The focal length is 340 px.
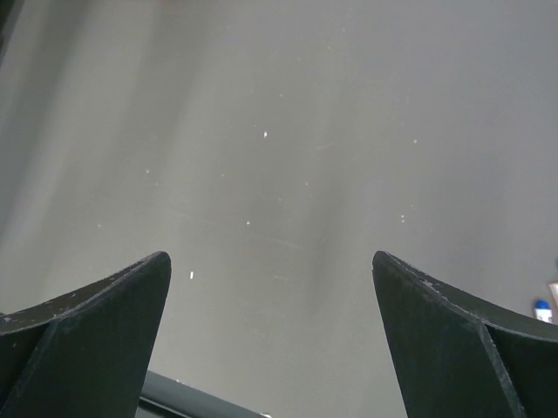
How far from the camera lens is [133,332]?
11.1cm

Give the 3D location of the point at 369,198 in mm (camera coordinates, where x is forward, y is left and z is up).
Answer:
(371, -98, 14)

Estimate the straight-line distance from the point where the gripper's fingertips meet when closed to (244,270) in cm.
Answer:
24.4

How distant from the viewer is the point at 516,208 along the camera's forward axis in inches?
13.43

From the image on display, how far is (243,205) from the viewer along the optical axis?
1.304 ft

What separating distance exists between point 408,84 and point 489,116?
0.091 metres

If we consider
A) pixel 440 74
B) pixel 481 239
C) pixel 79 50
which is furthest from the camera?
pixel 79 50

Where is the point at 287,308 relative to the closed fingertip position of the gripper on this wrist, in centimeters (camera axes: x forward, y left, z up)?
(22.2, -1.3, -8.5)

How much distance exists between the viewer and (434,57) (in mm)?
381

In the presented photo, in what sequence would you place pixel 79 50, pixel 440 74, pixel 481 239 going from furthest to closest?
1. pixel 79 50
2. pixel 440 74
3. pixel 481 239

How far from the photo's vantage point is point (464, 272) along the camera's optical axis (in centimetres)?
34.2

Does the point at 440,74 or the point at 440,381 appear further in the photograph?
the point at 440,74

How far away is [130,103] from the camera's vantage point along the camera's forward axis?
0.449m

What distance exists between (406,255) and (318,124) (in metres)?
0.175

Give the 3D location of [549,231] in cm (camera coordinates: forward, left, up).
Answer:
(33.2, -26.7, -1.9)

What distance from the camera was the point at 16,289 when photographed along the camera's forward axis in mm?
440

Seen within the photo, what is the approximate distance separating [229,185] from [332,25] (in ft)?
0.758

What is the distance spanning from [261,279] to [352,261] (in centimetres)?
10.2

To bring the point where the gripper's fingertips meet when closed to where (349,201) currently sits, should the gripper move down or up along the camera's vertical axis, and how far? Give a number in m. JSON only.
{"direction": "up", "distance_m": 0.031}

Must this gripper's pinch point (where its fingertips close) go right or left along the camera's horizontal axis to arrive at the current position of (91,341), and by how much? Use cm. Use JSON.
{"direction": "left", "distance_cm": 4.4}

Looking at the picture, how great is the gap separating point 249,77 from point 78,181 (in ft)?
0.863

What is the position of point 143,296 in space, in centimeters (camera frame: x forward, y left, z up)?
(11.9, 4.7, -3.0)

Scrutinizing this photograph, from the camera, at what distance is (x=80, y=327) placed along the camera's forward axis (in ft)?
0.267

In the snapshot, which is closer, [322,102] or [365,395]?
[365,395]

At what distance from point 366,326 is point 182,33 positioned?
42.9 cm

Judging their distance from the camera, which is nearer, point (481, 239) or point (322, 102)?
point (481, 239)

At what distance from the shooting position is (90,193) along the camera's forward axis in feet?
1.444
